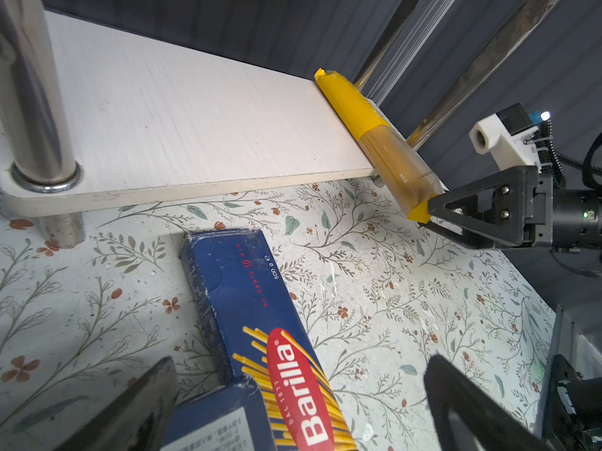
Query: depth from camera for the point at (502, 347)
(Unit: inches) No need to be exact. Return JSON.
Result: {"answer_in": 16}
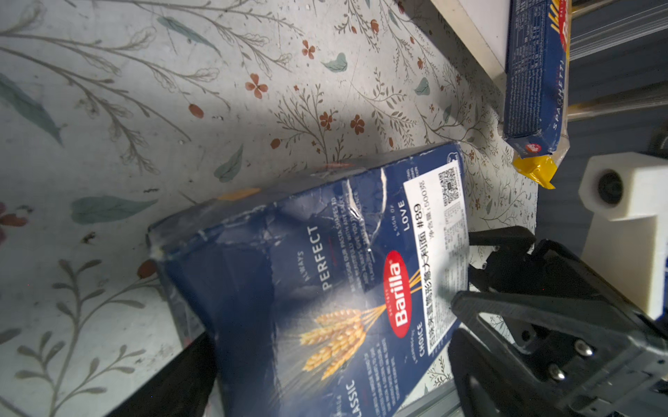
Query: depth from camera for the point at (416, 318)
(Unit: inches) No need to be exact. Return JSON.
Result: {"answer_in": 6}
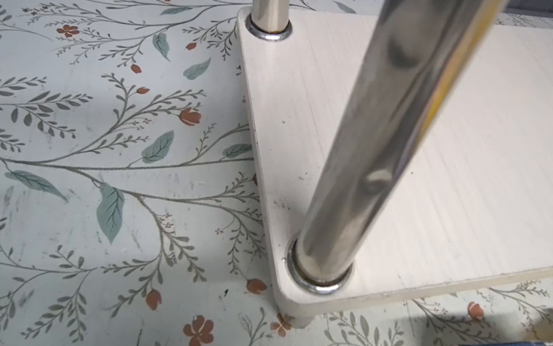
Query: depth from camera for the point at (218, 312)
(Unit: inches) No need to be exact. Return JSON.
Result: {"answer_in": 8}
